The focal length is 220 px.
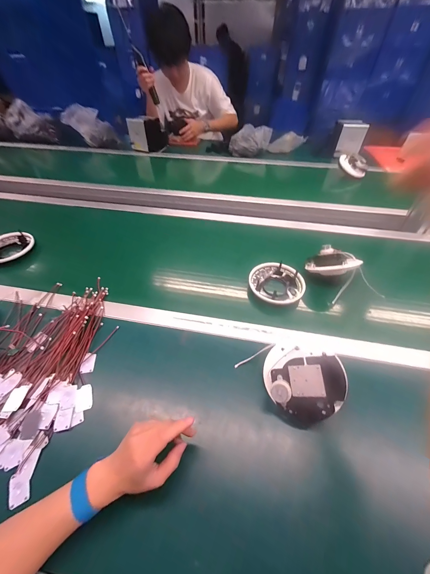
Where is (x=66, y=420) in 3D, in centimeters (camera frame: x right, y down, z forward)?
(-24.2, 21.7, 36.3)

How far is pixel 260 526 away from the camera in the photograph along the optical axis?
0.969ft

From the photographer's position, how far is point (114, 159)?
4.652 ft

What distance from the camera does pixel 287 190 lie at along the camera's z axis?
1.191 m

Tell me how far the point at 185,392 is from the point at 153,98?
1.356 metres

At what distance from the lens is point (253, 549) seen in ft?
0.920

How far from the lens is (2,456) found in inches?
13.12

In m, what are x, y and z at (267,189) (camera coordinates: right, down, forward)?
(0.297, -0.557, 1.274)

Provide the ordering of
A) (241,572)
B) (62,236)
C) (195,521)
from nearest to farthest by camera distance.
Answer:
(241,572)
(195,521)
(62,236)

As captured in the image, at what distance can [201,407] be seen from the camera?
53.5cm

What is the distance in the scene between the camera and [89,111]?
1190 mm

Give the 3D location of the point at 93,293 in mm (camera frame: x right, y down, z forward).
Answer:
(-289, 15, 532)

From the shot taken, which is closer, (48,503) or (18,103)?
(48,503)

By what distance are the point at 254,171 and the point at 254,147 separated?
0.126m

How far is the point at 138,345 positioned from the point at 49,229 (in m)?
0.660

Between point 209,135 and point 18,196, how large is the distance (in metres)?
1.145

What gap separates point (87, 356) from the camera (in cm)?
43.5

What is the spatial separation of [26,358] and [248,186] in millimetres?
1298

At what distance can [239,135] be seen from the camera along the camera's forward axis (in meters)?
1.185

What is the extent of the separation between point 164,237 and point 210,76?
3.369ft

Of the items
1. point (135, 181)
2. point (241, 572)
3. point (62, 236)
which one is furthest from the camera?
point (135, 181)

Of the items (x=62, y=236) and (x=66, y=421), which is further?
(x=62, y=236)

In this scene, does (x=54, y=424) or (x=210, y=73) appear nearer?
(x=54, y=424)
